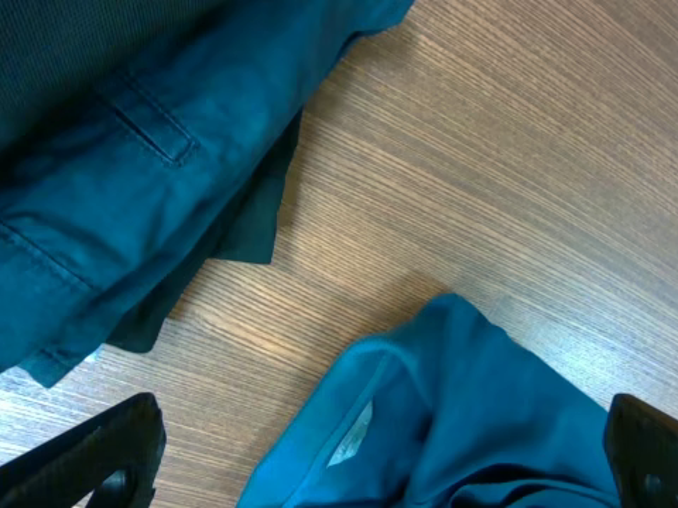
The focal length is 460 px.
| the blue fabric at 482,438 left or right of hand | right |
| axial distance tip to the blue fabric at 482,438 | 11.1 cm |
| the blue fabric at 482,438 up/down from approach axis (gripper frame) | down 12.9 cm |
